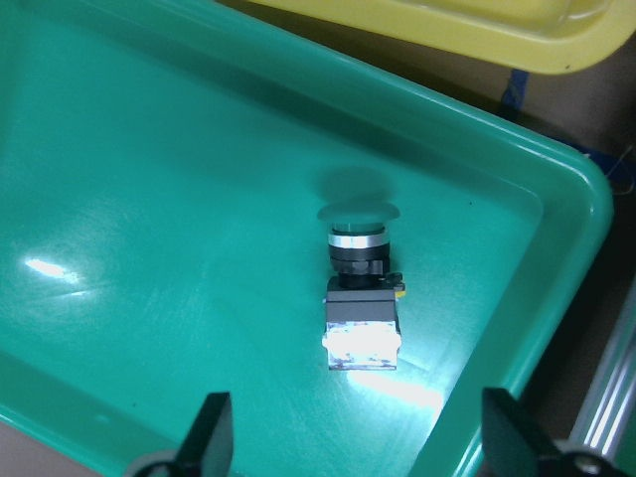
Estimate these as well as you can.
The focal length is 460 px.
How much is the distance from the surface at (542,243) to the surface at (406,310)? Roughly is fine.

7 cm

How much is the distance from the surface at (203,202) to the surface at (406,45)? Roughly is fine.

13 cm

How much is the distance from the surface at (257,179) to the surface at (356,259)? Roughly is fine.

7 cm

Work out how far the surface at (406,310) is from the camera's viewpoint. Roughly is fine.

24 cm

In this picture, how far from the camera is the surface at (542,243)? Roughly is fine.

22 cm

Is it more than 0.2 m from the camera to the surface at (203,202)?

Yes

